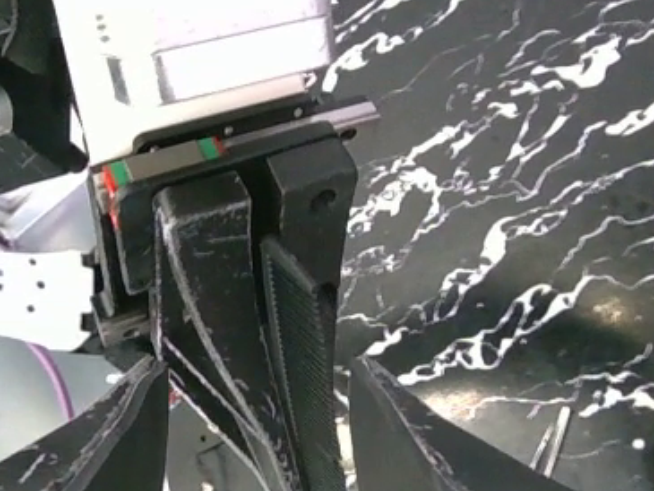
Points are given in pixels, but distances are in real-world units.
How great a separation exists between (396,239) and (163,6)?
0.437 metres

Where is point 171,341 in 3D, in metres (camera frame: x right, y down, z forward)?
(-0.050, 0.030, 0.219)

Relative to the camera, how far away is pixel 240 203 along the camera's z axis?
170 millimetres

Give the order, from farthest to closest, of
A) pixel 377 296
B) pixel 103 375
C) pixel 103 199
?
pixel 103 375, pixel 377 296, pixel 103 199

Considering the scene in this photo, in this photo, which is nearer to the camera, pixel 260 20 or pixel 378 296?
pixel 260 20

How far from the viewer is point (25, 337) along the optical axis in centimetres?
47.4

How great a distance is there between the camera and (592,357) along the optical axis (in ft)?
1.493

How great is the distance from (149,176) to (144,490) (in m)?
0.079

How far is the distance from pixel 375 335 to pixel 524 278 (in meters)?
0.117

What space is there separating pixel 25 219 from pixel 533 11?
59.9cm

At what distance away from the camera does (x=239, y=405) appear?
0.686 feet

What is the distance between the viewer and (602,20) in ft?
1.689

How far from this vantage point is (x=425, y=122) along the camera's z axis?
56.7 centimetres

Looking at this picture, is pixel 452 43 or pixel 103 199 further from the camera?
pixel 452 43

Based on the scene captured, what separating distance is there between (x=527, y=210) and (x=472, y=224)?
4.0cm

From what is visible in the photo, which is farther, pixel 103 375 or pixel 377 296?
pixel 103 375

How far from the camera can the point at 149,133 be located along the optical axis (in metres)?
0.172

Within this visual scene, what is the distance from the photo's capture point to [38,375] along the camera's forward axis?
0.735 m

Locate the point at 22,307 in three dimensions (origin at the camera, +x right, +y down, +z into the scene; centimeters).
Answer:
(-20.7, 4.2, 45.8)

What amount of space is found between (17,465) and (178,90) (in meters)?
0.076

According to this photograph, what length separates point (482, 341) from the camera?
49.4 centimetres

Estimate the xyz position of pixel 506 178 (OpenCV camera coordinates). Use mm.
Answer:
(127, -48, 520)

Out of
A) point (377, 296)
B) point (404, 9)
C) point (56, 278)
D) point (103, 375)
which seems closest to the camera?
point (56, 278)
